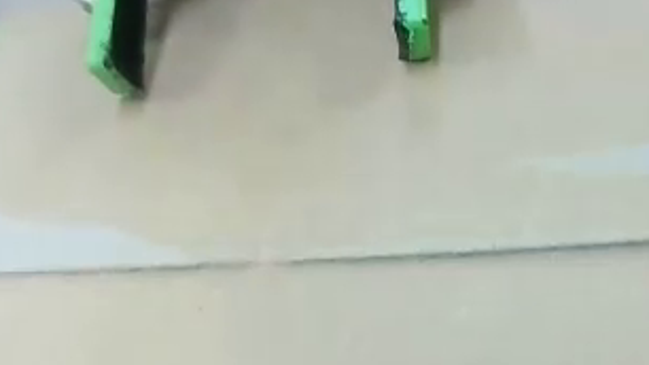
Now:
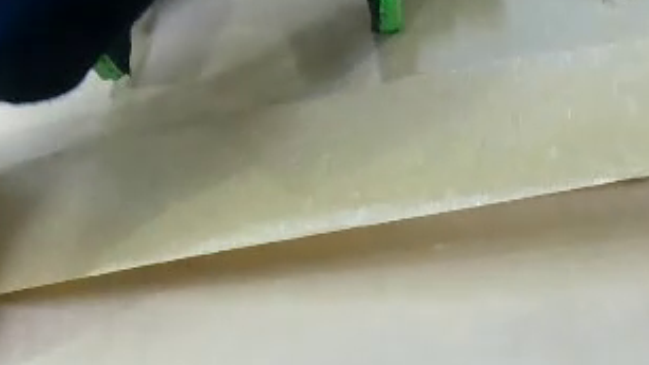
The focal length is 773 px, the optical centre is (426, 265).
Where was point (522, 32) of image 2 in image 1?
[552, 65]
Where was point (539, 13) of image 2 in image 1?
[571, 45]
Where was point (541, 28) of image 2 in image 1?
[572, 62]
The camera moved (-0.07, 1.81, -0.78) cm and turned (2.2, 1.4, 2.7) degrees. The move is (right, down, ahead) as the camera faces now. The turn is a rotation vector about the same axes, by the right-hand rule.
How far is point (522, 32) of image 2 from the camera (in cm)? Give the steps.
Match in image 1: (552, 65)
Lens distortion: too large to triangulate
Depth ≈ 20.4 cm
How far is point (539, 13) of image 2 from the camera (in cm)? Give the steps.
Match in image 1: (571, 45)
Lens distortion: too large to triangulate
Depth ≈ 20.7 cm
